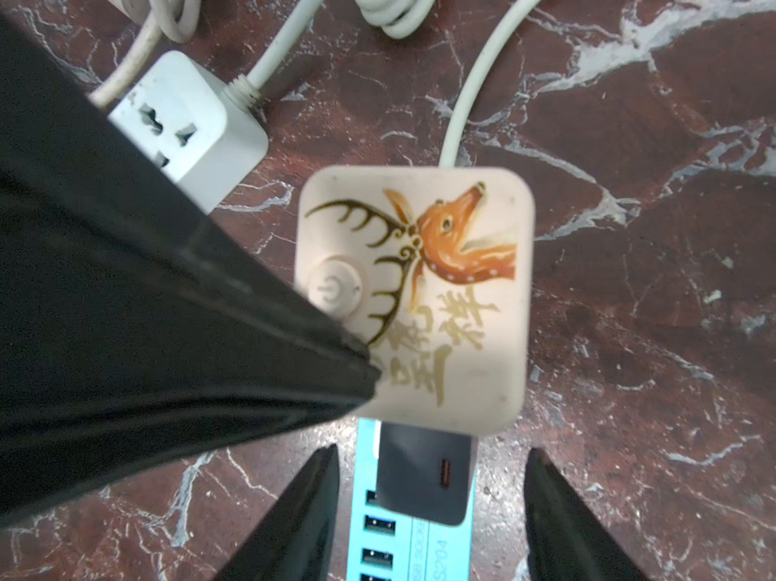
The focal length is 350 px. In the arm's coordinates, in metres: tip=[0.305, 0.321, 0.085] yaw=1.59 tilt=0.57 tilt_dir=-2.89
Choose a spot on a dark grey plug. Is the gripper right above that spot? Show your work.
Dark grey plug: pixel (423, 476)
Where the gripper would land: (431, 456)
Offset right in the picture ≈ -0.002 m
Offset up in the picture ≈ -0.006 m
Picture right, in the arm's axes = (cos(yaw), sin(yaw)) = (cos(1.59), sin(1.59)) = (-0.019, 1.000)
Picture up, in the arm's axes = (-sin(yaw), cos(yaw)) = (-1.000, -0.019)
Move = offset right × picture right + offset up × picture up = -0.002 × (-0.019, 1.000) + (-0.006) × (-1.000, -0.019) = (0.006, -0.002) m
New position = tip + move = (0.305, 0.321) + (0.006, -0.002) = (0.311, 0.319) m
Length of the move = √(0.006² + (-0.002)²) = 0.006 m
Lined up (within 0.02 m)? 0.006 < 0.02, so yes
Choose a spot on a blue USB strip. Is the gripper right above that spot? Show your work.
Blue USB strip: pixel (404, 547)
Where the gripper would land: (431, 456)
Offset right in the picture ≈ -0.015 m
Offset up in the picture ≈ -0.049 m
Picture right, in the arm's axes = (cos(yaw), sin(yaw)) = (cos(1.59), sin(1.59)) = (-0.019, 1.000)
Picture up, in the arm's axes = (-sin(yaw), cos(yaw)) = (-1.000, -0.019)
Move = offset right × picture right + offset up × picture up = -0.015 × (-0.019, 1.000) + (-0.049) × (-1.000, -0.019) = (0.049, -0.014) m
New position = tip + move = (0.305, 0.321) + (0.049, -0.014) = (0.354, 0.307) m
Length of the move = √(0.049² + (-0.014)²) = 0.051 m
Lined up (within 0.02 m)? 0.051 ≥ 0.02, so no
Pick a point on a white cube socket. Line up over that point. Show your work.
White cube socket: pixel (193, 125)
Where the gripper would land: (431, 456)
Offset right in the picture ≈ -0.115 m
Offset up in the picture ≈ 0.116 m
Picture right, in the arm's axes = (cos(yaw), sin(yaw)) = (cos(1.59), sin(1.59)) = (-0.019, 1.000)
Picture up, in the arm's axes = (-sin(yaw), cos(yaw)) = (-1.000, -0.019)
Move = offset right × picture right + offset up × picture up = -0.115 × (-0.019, 1.000) + 0.116 × (-1.000, -0.019) = (-0.114, -0.117) m
New position = tip + move = (0.305, 0.321) + (-0.114, -0.117) = (0.191, 0.204) m
Length of the move = √((-0.114)² + (-0.117)²) = 0.163 m
Already lined up (within 0.02 m)? 0.163 ≥ 0.02, so no
